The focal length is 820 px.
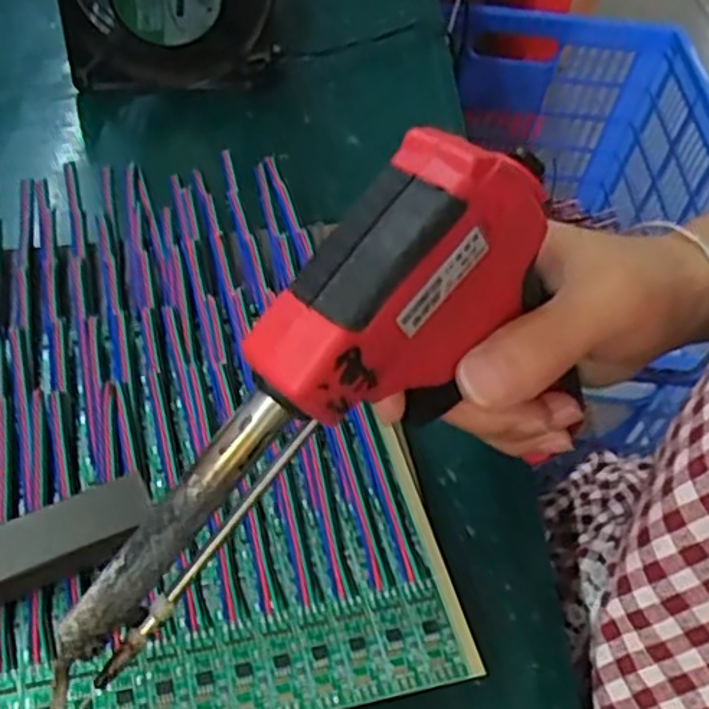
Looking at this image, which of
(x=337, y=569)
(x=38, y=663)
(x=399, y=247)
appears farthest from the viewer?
(x=337, y=569)

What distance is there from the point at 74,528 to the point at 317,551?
80 mm

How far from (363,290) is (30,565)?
0.13 meters

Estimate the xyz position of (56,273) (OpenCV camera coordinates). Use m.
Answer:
(-0.123, -0.034, 0.331)

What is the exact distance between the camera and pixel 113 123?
48.5 centimetres

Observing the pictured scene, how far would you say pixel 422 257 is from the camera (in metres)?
0.21

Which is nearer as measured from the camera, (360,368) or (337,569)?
(360,368)

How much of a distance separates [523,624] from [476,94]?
1084mm

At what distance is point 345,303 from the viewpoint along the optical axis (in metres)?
0.21

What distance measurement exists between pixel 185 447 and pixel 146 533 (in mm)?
86

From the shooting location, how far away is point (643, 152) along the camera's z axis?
1300mm

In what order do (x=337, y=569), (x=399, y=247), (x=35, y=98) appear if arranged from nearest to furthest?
(x=399, y=247)
(x=337, y=569)
(x=35, y=98)

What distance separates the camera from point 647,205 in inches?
48.73

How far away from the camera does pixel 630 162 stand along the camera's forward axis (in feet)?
4.40

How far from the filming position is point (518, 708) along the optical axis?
0.28m

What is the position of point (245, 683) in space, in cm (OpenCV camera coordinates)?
(-3.3, 9.9, 24.7)

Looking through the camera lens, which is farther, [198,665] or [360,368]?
[198,665]

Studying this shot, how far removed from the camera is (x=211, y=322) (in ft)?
1.08

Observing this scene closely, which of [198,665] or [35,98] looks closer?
[198,665]

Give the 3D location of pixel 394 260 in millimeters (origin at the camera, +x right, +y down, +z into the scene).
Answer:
(10, -23, 206)

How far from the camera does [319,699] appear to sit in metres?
0.25

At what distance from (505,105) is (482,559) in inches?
42.19

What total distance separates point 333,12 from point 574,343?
389 mm
